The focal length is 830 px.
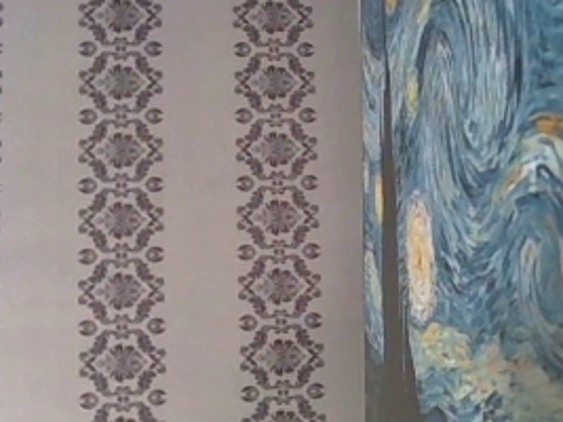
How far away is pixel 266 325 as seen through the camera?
27.74 inches

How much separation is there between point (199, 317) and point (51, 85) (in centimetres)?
23.5

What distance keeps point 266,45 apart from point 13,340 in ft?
1.082

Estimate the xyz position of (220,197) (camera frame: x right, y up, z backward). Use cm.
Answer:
(-5.1, 1.1, -71.9)

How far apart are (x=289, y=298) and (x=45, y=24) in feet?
1.035

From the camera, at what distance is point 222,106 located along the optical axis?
2.398 feet

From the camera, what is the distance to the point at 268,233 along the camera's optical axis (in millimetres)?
716

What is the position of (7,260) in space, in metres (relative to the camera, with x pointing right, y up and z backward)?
(-0.226, -0.041, -0.702)

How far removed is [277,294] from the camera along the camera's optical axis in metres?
0.709

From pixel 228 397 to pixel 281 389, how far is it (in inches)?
1.75

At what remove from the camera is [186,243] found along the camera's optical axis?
71.2cm

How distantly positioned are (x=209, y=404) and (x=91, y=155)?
0.233 m

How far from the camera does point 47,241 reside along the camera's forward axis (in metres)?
0.706

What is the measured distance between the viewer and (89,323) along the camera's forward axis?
2.291 feet

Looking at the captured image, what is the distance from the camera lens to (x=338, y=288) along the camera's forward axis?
2.334 ft

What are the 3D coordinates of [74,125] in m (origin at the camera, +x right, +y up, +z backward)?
(-0.174, 0.072, -0.721)

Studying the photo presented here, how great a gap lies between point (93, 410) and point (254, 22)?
1.179 ft

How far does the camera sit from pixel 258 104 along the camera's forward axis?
733 mm
